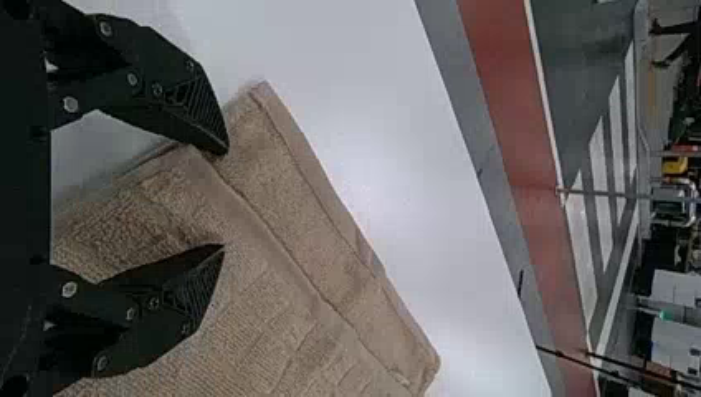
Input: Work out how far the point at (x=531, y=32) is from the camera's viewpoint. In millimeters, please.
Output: 2492
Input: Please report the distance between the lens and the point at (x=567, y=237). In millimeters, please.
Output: 3526
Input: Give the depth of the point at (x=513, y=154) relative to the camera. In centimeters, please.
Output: 244.1
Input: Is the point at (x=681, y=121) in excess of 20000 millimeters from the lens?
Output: no
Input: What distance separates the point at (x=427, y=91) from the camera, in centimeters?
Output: 32.9
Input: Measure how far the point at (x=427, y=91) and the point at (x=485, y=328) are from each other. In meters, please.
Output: 0.317
